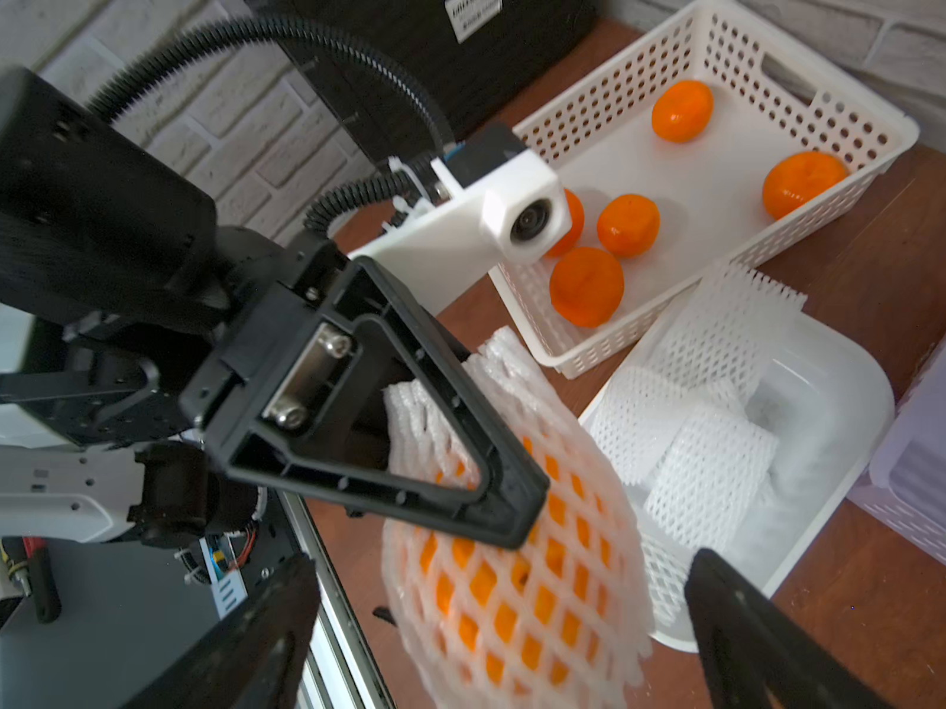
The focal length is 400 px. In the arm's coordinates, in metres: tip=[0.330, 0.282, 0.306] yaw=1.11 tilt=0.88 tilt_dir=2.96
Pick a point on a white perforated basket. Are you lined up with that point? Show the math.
White perforated basket: pixel (877, 123)
Going straight down, the gripper lands at: (506, 574)
Offset right in the picture ≈ 0.239 m
Offset up in the picture ≈ 0.287 m
Picture right, in the arm's axes = (cos(yaw), sin(yaw)) = (cos(1.11), sin(1.11)) = (0.445, 0.896)
Picture up, in the arm's axes = (-sin(yaw), cos(yaw)) = (-0.896, 0.445)
Move = offset right · picture right + offset up · picture up = 0.239 · (0.445, 0.896) + 0.287 · (-0.896, 0.445) = (-0.151, 0.342) m
Target = tip + move = (0.330, 0.282) + (-0.151, 0.342) = (0.179, 0.624) m
Length of the move = √((-0.151)² + 0.342²) = 0.374 m
Lined up (within 0.02 m)? 0.374 ≥ 0.02, so no
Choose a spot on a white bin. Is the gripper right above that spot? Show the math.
White bin: pixel (865, 380)
Going straight down, the gripper lands at: (506, 574)
Offset right in the picture ≈ 0.189 m
Offset up in the picture ≈ 0.097 m
Picture right, in the arm's axes = (cos(yaw), sin(yaw)) = (cos(1.11), sin(1.11)) = (0.445, 0.896)
Picture up, in the arm's axes = (-sin(yaw), cos(yaw)) = (-0.896, 0.445)
Move = offset right · picture right + offset up · picture up = 0.189 · (0.445, 0.896) + 0.097 · (-0.896, 0.445) = (-0.003, 0.213) m
Target = tip + move = (0.330, 0.282) + (-0.003, 0.213) = (0.327, 0.495) m
Length of the move = √((-0.003)² + 0.213²) = 0.213 m
Lined up (within 0.02 m)? 0.213 ≥ 0.02, so no
